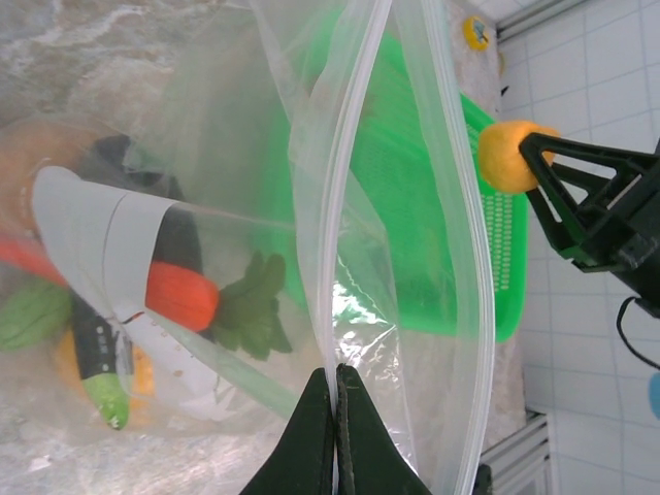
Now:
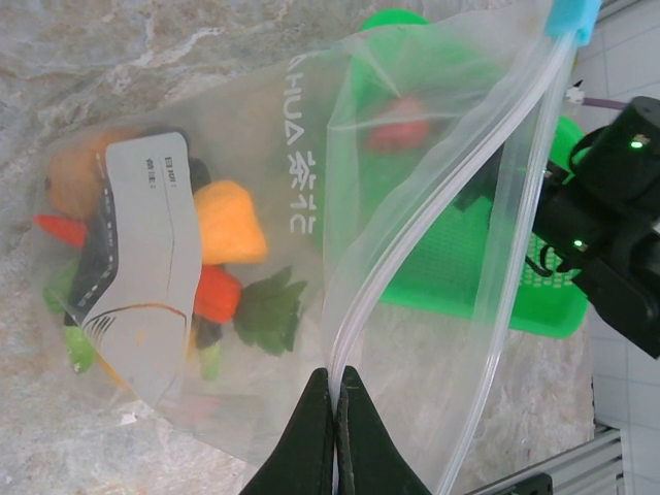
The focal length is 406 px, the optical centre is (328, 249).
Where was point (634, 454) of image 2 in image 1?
[559, 436]
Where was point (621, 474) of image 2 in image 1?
[548, 456]
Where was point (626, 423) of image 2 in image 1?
[552, 408]
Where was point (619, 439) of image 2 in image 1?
[546, 423]
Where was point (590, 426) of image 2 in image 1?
[522, 414]
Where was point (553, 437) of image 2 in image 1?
[491, 429]
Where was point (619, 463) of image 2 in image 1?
[546, 445]
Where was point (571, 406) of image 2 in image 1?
[506, 397]
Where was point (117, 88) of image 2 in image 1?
[15, 67]
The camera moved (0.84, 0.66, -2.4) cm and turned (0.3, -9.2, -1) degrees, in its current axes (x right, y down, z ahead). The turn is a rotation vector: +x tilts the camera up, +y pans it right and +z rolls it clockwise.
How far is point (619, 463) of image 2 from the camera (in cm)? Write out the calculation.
Match in image 1: (546, 445)
Lens distortion: small
Without the rotation = (546, 445) rotated by (-0.3, 9.2, 1) degrees = (635, 474)
Shift in x = 635 − 619 = 16 px
Pixels from centre = 635 − 328 = 307 px
Depth = (focal length × move right − pixels from centre × move ahead) / shift = (406 × 0.84 − 307 × (-2.4)) / 16 = (341.04 − (-736.8)) / 16 = 1077.84 / 16 = 67.4 cm
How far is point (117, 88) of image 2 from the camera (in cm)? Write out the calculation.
Match in image 1: (15, 67)
Lens distortion: small
Without the rotation = (15, 67) rotated by (-0.3, 9.2, 1) degrees = (111, 83)
Shift in x = 111 − 117 = -6 px, too small to triangulate
Depth by eye ≈ 32.8 cm
